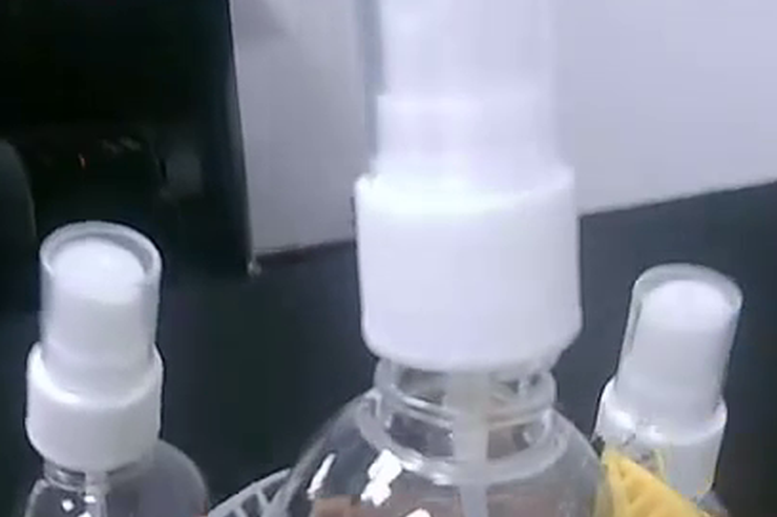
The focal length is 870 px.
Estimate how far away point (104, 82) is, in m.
1.732
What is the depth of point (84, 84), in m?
1.722
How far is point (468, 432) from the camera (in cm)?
9.4
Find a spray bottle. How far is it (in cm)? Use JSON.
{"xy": [663, 416], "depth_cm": 14.2}
